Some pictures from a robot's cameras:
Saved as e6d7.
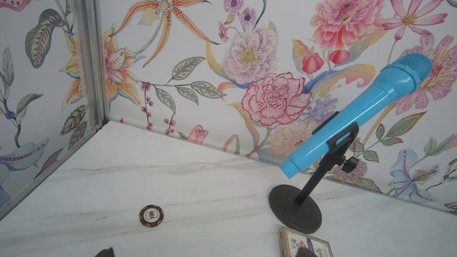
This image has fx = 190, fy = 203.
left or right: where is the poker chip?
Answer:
left
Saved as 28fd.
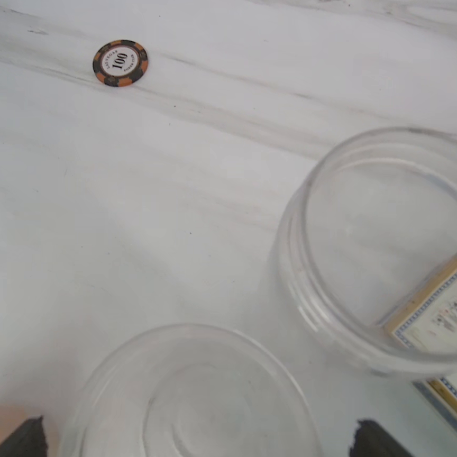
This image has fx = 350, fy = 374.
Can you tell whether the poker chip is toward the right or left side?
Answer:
left
